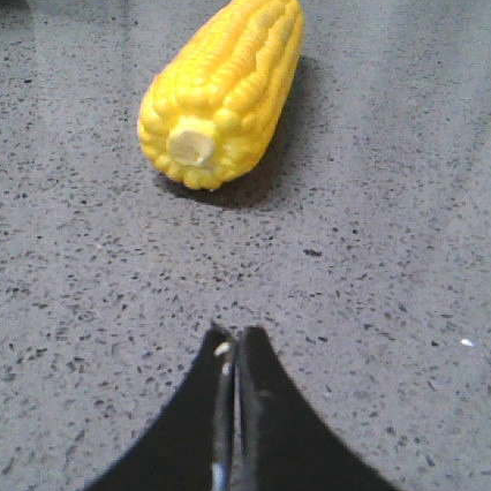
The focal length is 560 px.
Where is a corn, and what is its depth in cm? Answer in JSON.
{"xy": [226, 81], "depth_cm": 19.4}
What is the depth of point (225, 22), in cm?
23.6
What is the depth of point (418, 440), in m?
0.148
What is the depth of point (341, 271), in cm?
19.5
